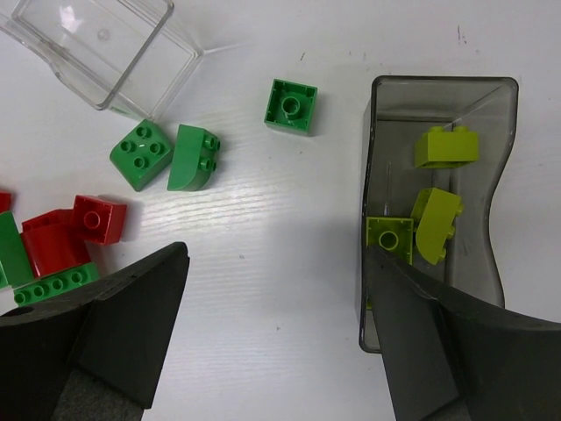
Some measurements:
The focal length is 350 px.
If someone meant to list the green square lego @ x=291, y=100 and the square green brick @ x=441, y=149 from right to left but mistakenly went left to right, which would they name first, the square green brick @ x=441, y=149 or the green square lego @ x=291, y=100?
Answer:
the green square lego
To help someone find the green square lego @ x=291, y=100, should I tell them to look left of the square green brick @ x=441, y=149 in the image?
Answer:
yes
